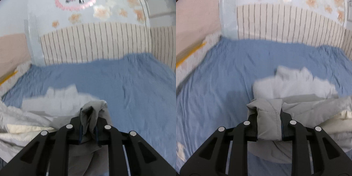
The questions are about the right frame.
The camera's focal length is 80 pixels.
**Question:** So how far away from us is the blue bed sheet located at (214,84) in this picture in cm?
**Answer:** 43.4 centimeters

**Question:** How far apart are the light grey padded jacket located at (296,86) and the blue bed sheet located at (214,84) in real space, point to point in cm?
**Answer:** 43.7 centimeters

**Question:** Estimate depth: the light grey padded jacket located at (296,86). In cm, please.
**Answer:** 32.2 centimeters

